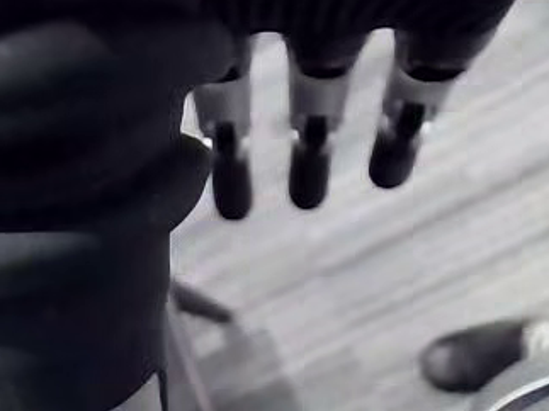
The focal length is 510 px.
Depth of point (347,349) from the viewer?

roughly 58.6 centimetres

Is point (322,318) more than 40 centimetres from where the picture was taken? Return a boolean.

true

Give me the direct distance from point (152,320) to point (75,332).

roughly 1.1 centimetres

Which one is deeper in the image, point (497,272) or point (75,332)?

point (497,272)

Camera-to-point (405,194) range?

roughly 62.0 centimetres

Distance from camera to point (493,321) minus distance to point (152,320): what is it?

roughly 47.3 centimetres

How far is it from point (347,349) over to point (405,194)?

roughly 19.8 centimetres

